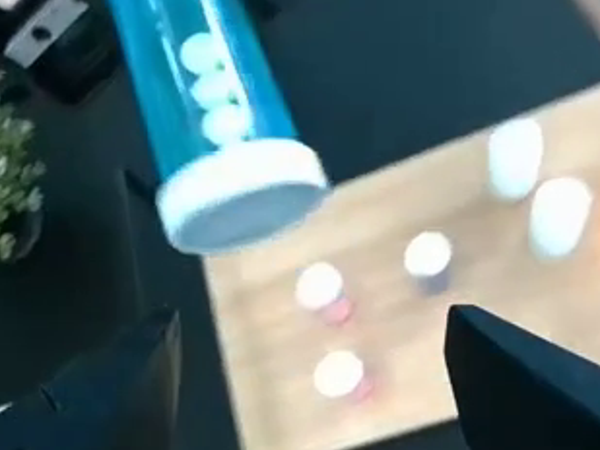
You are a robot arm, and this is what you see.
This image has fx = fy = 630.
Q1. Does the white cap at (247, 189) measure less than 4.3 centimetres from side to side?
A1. Yep

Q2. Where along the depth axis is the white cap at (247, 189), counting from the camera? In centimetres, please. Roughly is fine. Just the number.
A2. 9

